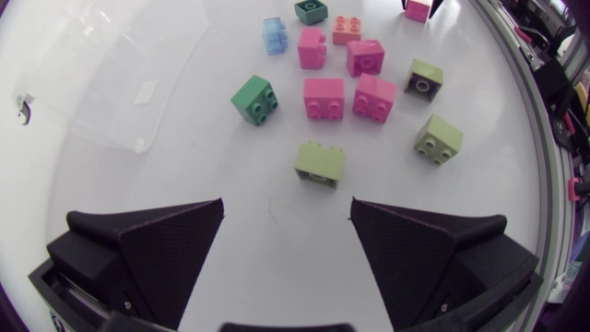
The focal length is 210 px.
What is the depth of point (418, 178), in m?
0.145
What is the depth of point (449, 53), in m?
0.183
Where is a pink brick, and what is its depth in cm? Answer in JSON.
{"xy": [375, 91], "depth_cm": 14.5}
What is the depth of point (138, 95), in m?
0.251
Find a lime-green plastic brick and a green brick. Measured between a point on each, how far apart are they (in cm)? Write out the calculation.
Lime-green plastic brick: pixel (439, 139), depth ~ 12.2 cm
Green brick: pixel (254, 101), depth ~ 16.5 cm
Difference across the image ~ 14.0 cm
Depth difference = 16.5 - 12.2 = 4.3 cm
Total distance = sqrt(difference across the image**2 + depth difference**2) = sqrt(14.0**2 + 4.3**2) = 14.6 cm
